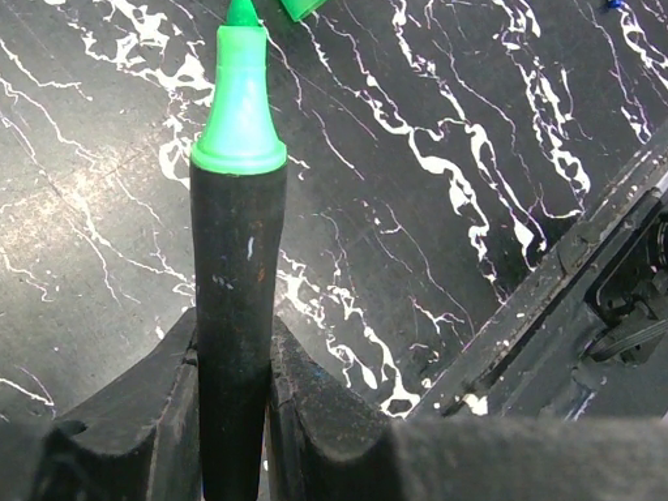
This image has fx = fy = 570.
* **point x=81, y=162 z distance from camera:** 275 millimetres
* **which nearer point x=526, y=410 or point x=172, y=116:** Point x=172, y=116
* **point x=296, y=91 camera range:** 347 millimetres
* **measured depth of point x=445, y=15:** 421 millimetres
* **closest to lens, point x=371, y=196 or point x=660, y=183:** Point x=371, y=196
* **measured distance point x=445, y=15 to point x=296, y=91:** 144 millimetres
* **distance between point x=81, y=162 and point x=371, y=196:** 177 millimetres
